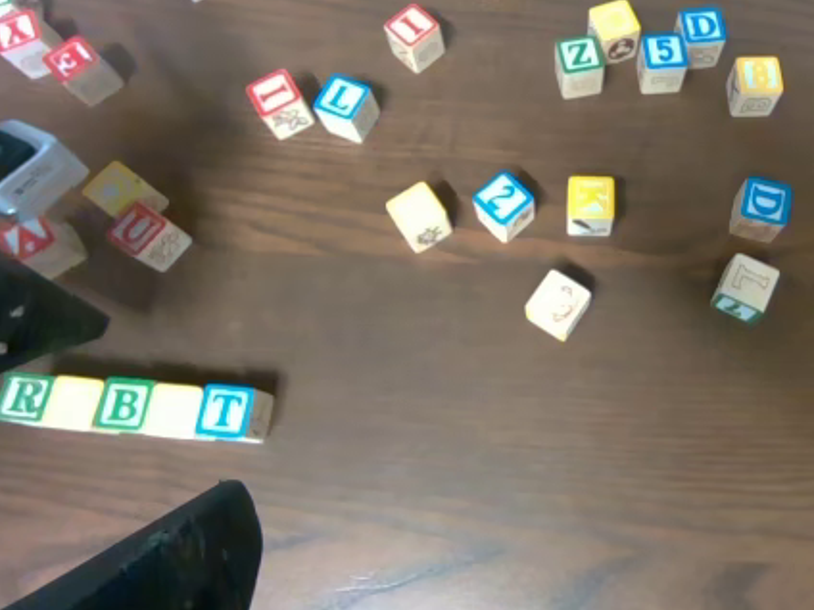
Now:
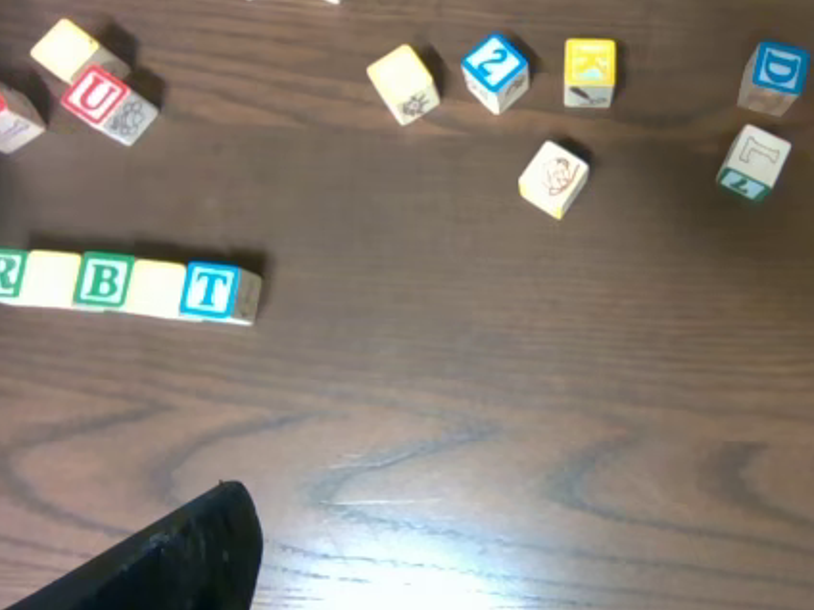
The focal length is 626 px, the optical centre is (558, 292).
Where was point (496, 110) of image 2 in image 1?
[504, 239]
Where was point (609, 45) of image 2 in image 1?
[608, 181]
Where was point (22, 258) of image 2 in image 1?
[48, 382]
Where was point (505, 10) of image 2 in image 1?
[514, 148]
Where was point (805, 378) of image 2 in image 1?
[805, 497]
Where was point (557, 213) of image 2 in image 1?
[562, 336]
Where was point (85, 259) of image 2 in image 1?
[107, 384]
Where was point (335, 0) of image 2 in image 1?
[358, 140]
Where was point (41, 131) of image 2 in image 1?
[83, 259]
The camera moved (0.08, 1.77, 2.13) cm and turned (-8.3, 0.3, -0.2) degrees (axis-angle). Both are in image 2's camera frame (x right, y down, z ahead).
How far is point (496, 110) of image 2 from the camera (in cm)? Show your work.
Match in image 1: (504, 239)
Lens distortion: small
Corrected for the turn = (504, 239) rotated by (8.3, -0.3, 0.2) degrees = (500, 146)
Shift in y = 146 - 110 = 36 px
Pixels from centre = 146 - 292 = -146 px
Depth = (focal length * move down - pixels from centre * move ahead) / shift = (626 * 1.77 - (-146) * 2.13) / 36 = (1108.02 - (-310.98)) / 36 = 1419 / 36 = 39.4 cm
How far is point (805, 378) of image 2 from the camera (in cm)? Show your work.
Match in image 1: (805, 497)
Lens distortion: small
Corrected for the turn = (805, 497) rotated by (8.3, -0.3, 0.2) degrees = (792, 401)
Shift in y = 401 - 378 = 23 px
Pixels from centre = 401 - 292 = 109 px
Depth = (focal length * move down - pixels from centre * move ahead) / shift = (626 * 1.77 - 109 * 2.13) / 23 = (1108.02 - 232.17) / 23 = 875.85 / 23 = 38.1 cm
